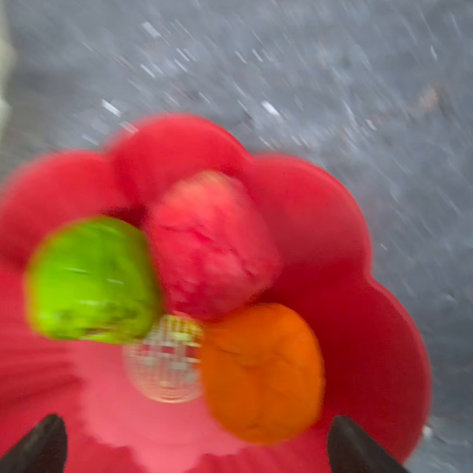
How far am I from the orange ball seen at [263, 373], measured at the fingertips? [inches] Format: JSON
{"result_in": 2.4}
How far am I from the green ball seen at [93, 280], measured at the fingertips? [inches] Format: JSON
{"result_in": 3.2}
How far am I from the red fruit seen at [211, 246], measured at the fingertips? [inches] Format: JSON
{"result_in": 3.0}
